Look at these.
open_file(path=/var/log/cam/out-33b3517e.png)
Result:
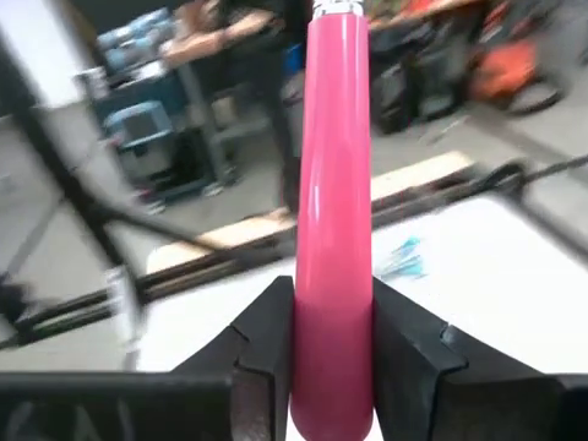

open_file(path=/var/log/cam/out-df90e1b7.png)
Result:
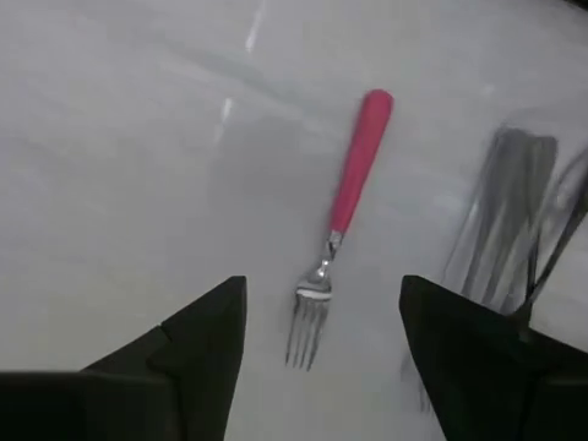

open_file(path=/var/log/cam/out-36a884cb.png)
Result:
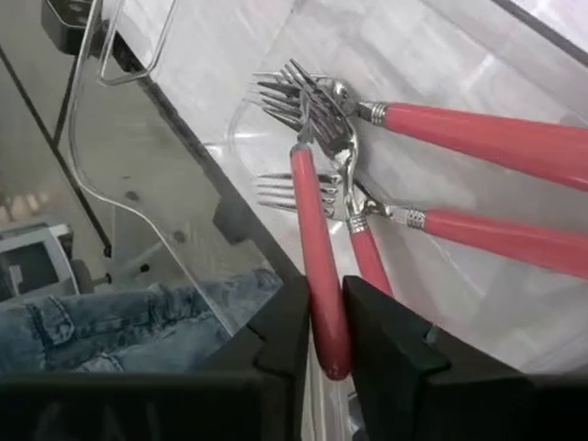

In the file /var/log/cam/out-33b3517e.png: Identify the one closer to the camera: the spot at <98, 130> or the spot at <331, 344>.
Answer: the spot at <331, 344>
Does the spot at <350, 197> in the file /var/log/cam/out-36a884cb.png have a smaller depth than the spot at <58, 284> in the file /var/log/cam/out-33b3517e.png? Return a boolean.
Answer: true
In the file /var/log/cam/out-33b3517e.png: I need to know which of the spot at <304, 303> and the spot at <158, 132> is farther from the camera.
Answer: the spot at <158, 132>
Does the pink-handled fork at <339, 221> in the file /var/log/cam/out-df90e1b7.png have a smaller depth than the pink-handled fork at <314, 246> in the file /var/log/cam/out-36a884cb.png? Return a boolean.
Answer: false
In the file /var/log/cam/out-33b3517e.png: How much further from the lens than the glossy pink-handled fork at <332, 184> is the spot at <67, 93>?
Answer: 15.7 ft
